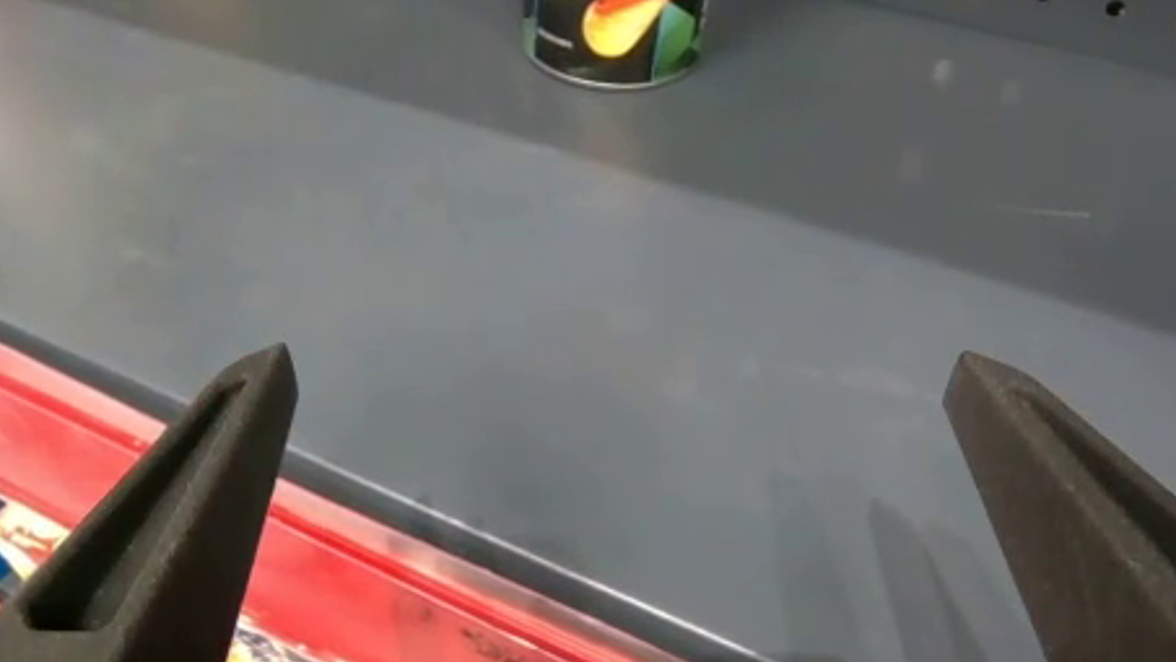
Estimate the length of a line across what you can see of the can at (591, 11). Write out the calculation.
Real size ≈ 6.0 cm
Edge pixels: (525, 11), (704, 11)
Size in the image = 704 - 525 = 179 px
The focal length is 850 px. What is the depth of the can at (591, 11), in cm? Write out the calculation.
Distance from the camera = focal length * real size / size in the image = 850 * 6.0 / 179 = 28.5 cm
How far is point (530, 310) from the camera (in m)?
0.219
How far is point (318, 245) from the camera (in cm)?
23.0
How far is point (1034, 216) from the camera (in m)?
0.241
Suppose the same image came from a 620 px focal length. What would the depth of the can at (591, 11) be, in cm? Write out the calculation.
Distance from the camera = focal length * real size / size in the image = 620 * 6.0 / 179 = 20.8 cm
